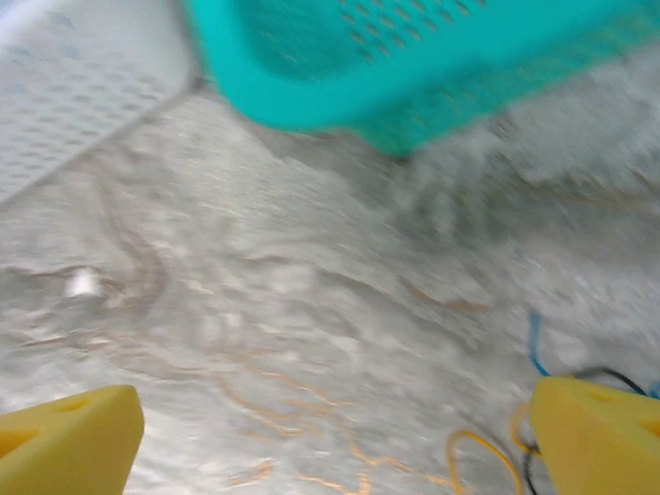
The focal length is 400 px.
The point at (548, 152) appears at a camera distance of 18.1 centimetres.
When the point at (343, 410) and the point at (455, 91) are compared by camera distance, the farther is the point at (343, 410).
From the point at (234, 105) to the point at (455, 91) it is 7.7 centimetres.
The estimated depth of the point at (64, 198) from the camera is 25.8 centimetres.
When the point at (113, 287) and the point at (468, 456) are compared by camera distance, the farther is the point at (113, 287).
The point at (468, 456) and the point at (343, 410) are 5.4 centimetres apart.
Going straight from the point at (113, 287) to the point at (548, 152) covers 23.8 centimetres.
